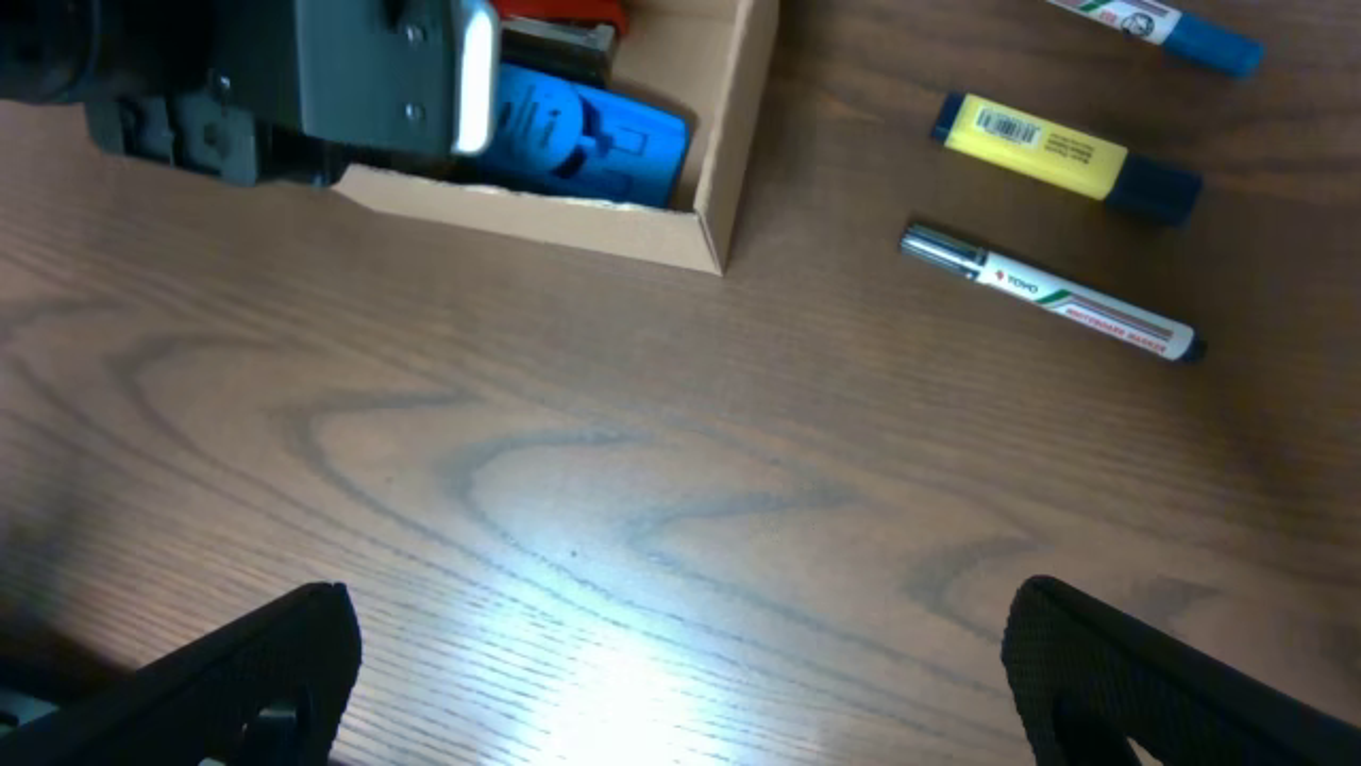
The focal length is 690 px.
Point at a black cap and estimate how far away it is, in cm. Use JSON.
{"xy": [1155, 192], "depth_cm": 30.1}
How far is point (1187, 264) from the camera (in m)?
0.31
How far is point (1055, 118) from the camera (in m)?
0.33
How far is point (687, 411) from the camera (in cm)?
33.9
